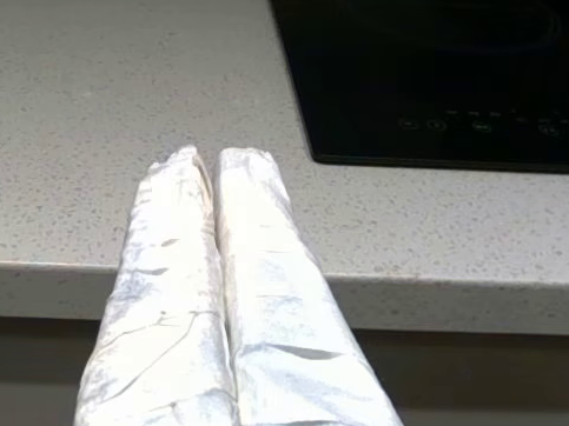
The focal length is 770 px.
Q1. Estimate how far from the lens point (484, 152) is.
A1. 524 mm

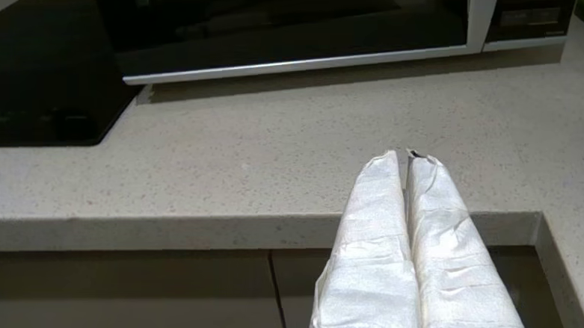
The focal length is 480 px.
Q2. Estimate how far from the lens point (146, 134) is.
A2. 494 mm

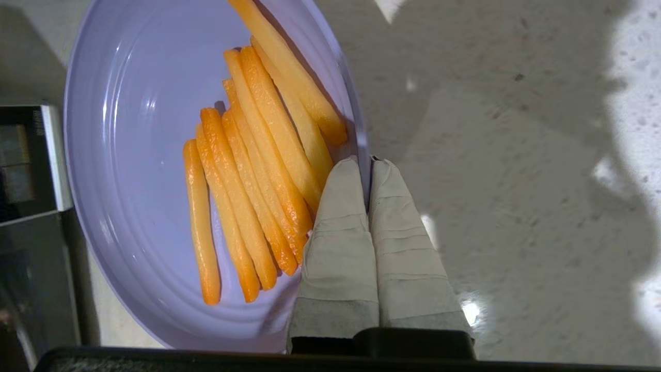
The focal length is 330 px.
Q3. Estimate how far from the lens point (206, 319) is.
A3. 199 mm

